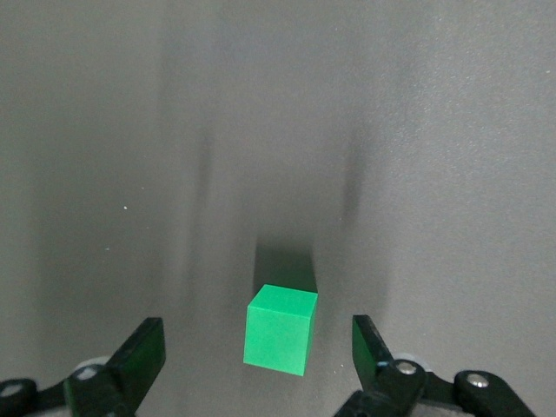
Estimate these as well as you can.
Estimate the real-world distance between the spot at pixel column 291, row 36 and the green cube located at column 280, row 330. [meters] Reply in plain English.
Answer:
The distance from the spot at pixel column 291, row 36 to the green cube located at column 280, row 330 is 0.162 m.
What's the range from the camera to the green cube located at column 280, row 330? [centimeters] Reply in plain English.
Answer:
The estimated depth of the green cube located at column 280, row 330 from the camera is 17.9 cm.
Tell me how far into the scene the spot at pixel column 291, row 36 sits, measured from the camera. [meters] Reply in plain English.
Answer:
Relative to the camera, the spot at pixel column 291, row 36 sits at a depth of 0.188 m.
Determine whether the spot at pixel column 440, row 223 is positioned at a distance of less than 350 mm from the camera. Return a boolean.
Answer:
True
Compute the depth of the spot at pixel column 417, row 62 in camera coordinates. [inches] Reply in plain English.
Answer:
Along the camera's viewing axis, the spot at pixel column 417, row 62 is 6.9 in out.
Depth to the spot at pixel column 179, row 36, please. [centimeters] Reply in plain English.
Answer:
Relative to the camera, the spot at pixel column 179, row 36 sits at a depth of 20.3 cm.
